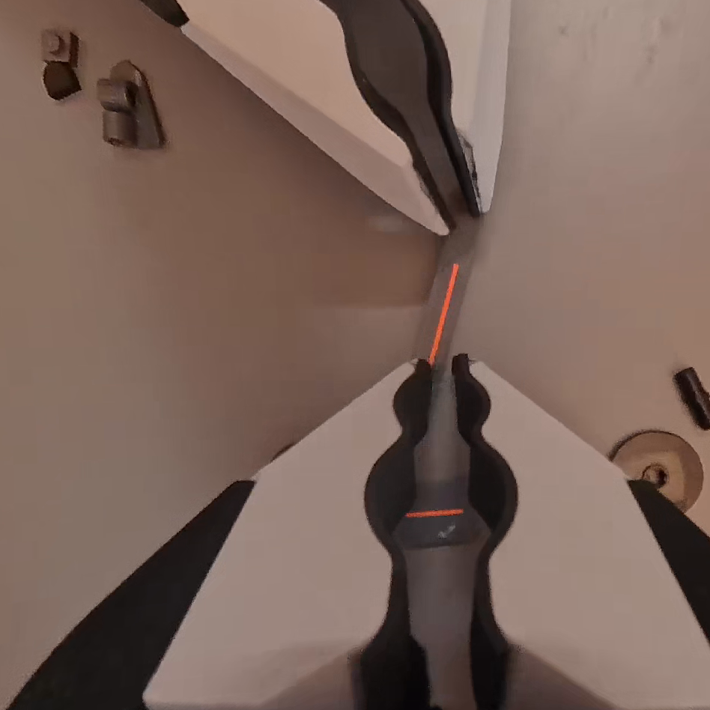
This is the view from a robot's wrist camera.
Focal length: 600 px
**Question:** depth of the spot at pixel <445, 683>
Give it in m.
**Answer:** 0.157

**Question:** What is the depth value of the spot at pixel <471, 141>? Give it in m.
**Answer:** 0.127

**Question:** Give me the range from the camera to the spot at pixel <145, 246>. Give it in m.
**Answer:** 0.182

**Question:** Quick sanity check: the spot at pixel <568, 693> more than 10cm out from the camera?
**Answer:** No.

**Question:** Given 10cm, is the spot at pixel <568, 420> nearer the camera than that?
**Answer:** No.

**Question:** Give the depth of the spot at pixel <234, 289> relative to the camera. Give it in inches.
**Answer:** 6.9

